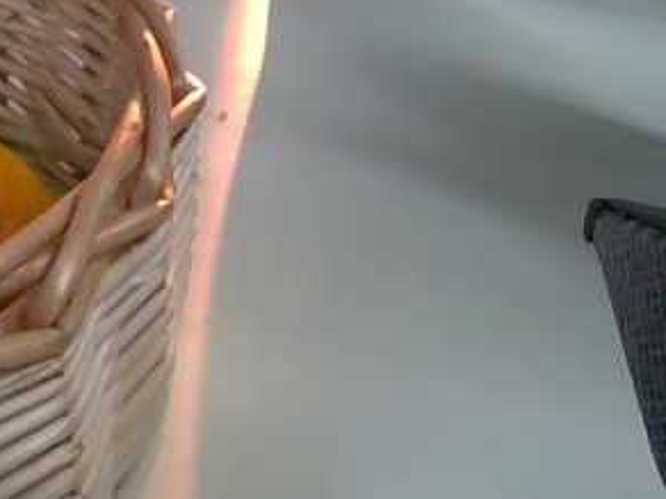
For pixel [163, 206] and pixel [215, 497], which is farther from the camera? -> pixel [215, 497]
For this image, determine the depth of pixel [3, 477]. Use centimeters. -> 14.2 cm
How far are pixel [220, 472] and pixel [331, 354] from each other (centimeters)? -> 5.0 cm
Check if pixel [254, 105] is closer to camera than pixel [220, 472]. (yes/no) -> no
